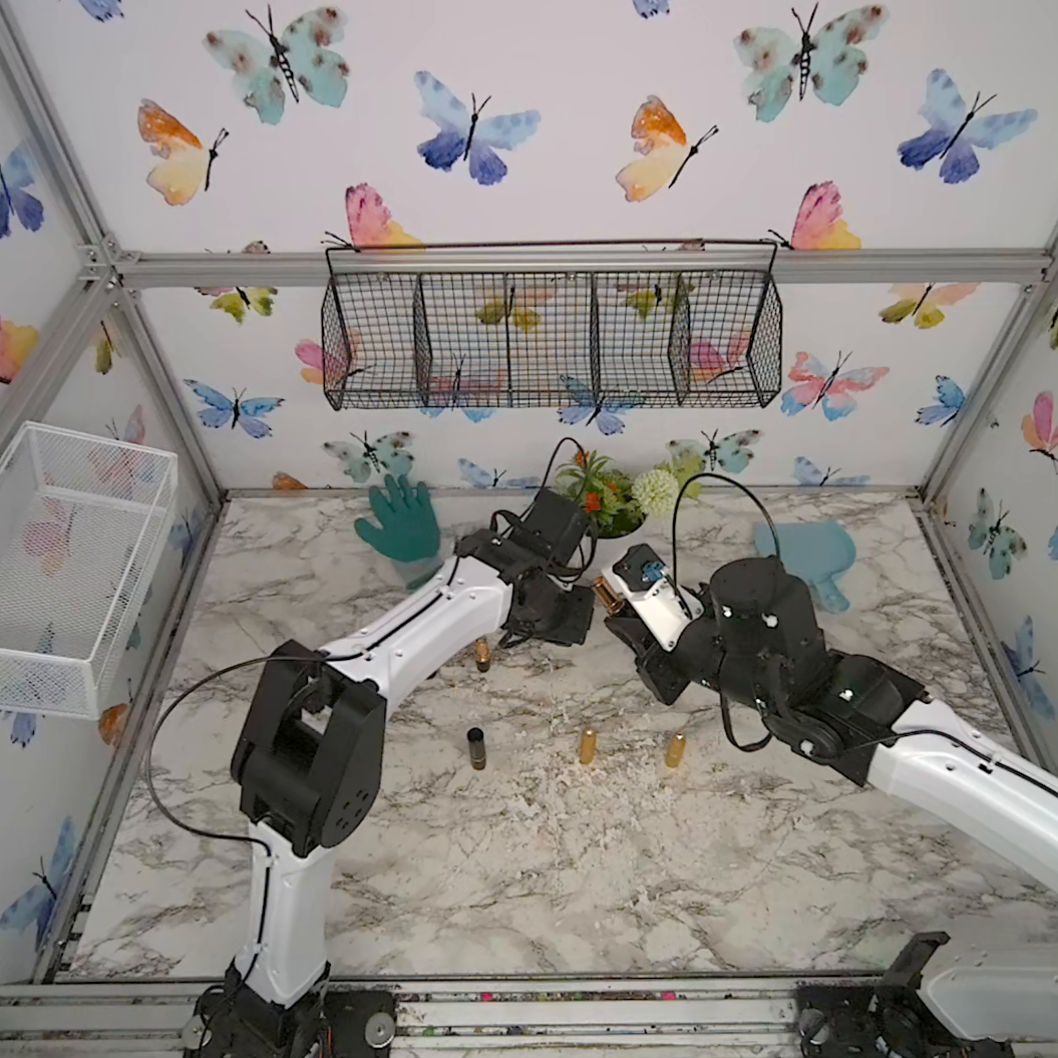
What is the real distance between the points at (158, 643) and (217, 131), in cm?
68.5
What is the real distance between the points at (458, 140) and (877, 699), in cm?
74.2
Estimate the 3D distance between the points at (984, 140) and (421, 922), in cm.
108.2
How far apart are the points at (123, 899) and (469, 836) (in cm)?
38.7
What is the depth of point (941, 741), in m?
0.503
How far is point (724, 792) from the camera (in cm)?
91.7
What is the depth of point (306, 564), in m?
1.144
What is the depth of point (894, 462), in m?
1.233
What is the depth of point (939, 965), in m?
0.637
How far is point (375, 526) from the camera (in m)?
1.187
